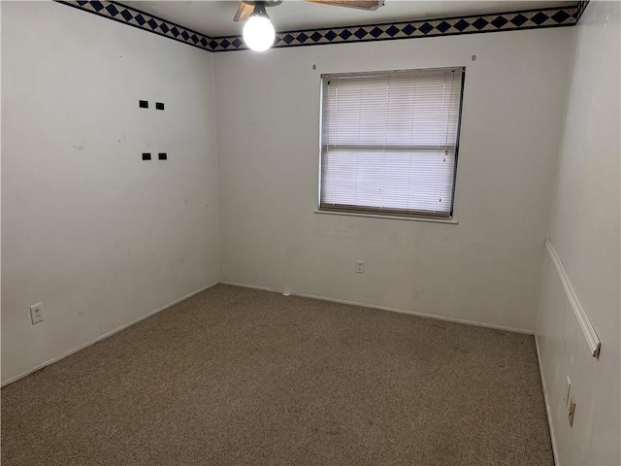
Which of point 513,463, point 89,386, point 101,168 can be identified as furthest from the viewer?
point 101,168

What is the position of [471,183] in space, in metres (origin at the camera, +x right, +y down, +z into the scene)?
(1.26, -0.38, 3.07)

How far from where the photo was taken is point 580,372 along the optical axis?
1.54 metres

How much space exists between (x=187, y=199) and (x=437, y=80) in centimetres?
237

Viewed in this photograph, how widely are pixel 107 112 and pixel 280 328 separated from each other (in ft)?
6.73

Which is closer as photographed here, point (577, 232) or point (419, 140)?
point (577, 232)

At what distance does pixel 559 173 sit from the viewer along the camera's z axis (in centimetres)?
267

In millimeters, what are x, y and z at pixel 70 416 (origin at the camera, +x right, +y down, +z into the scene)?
(-1269, 972, 2066)

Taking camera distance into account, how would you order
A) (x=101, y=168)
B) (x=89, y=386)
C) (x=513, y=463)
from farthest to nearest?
(x=101, y=168)
(x=89, y=386)
(x=513, y=463)

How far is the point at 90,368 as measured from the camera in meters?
2.53

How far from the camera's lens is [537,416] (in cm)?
211

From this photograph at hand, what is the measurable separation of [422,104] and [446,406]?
220 cm

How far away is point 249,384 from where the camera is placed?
2379 mm

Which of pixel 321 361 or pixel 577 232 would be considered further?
pixel 321 361

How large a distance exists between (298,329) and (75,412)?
1.56m

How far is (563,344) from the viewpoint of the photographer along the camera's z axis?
1.92m

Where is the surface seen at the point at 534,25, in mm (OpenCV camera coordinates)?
(1561, -1446, 2729)

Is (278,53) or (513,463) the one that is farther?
(278,53)

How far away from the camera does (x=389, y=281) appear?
11.3 ft

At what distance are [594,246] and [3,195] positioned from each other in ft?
9.55

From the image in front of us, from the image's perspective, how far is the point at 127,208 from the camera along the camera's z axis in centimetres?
302

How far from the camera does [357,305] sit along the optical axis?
3607 mm

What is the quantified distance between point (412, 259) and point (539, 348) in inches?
43.7
